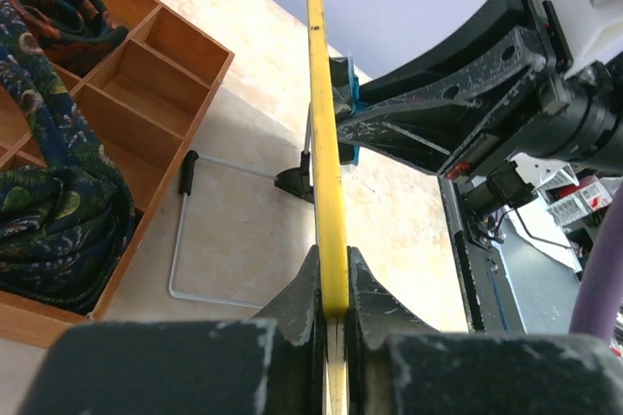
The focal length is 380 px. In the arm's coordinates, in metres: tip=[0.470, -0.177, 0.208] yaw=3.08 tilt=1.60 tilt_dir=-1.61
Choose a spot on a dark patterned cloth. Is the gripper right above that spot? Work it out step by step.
Dark patterned cloth: pixel (49, 216)
Spot straight below the gripper: (187, 384)
Error right in the picture ≈ -0.116 m
Error up in the picture ≈ 0.051 m
Picture right, in the arm's axes = (cos(yaw), sin(yaw)) = (cos(3.08), sin(3.08)) = (-0.998, 0.062)
Picture up, in the arm's axes = (-sin(yaw), cos(yaw)) = (-0.062, -0.998)
Move = error right × picture right + error up × picture up = -0.116 × (-0.998, 0.062) + 0.051 × (-0.062, -0.998) = (0.113, -0.058) m
Goal = tip + move = (0.470, -0.177) + (0.113, -0.058) = (0.583, -0.235) m
Length of the move = √(0.113² + (-0.058)²) = 0.127 m
Lined up (within 0.02 m)? 0.127 ≥ 0.02, so no
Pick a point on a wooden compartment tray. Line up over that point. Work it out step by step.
Wooden compartment tray: pixel (144, 95)
Spot straight below the gripper: (187, 384)
Error right in the picture ≈ -0.123 m
Error up in the picture ≈ 0.260 m
Picture right, in the arm's axes = (cos(yaw), sin(yaw)) = (cos(3.08), sin(3.08)) = (-0.998, 0.062)
Picture up, in the arm's axes = (-sin(yaw), cos(yaw)) = (-0.062, -0.998)
Move = error right × picture right + error up × picture up = -0.123 × (-0.998, 0.062) + 0.260 × (-0.062, -0.998) = (0.107, -0.267) m
Goal = tip + move = (0.470, -0.177) + (0.107, -0.267) = (0.577, -0.444) m
Length of the move = √(0.107² + (-0.267)²) = 0.288 m
Lined up before the move (within 0.02 m)? 0.288 ≥ 0.02, so no
